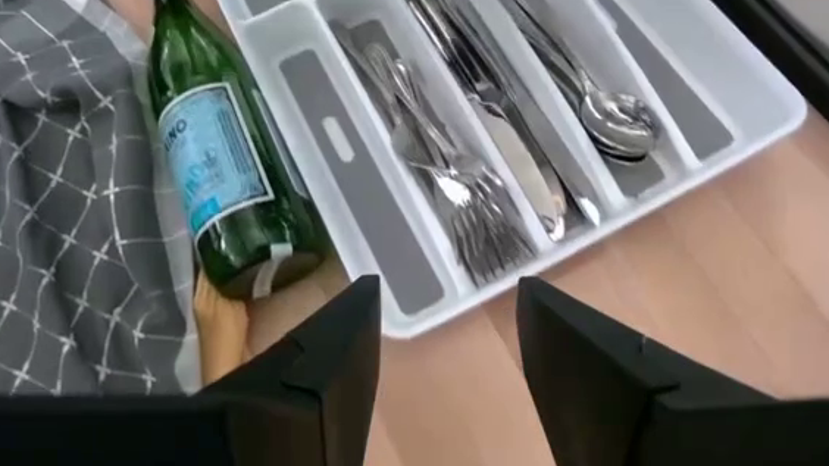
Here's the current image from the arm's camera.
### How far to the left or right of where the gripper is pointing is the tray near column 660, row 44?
Approximately 18.4 centimetres to the right.

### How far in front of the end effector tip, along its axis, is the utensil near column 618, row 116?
Roughly 23.2 centimetres.

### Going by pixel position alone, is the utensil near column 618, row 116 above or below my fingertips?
The utensil near column 618, row 116 appears above the fingertips in the photo.

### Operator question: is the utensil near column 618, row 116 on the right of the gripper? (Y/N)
Y

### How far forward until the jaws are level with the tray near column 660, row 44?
It's 29.9 centimetres.

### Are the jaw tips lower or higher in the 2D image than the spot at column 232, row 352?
In the 2D image, the jaw tips appear higher than the spot at column 232, row 352.

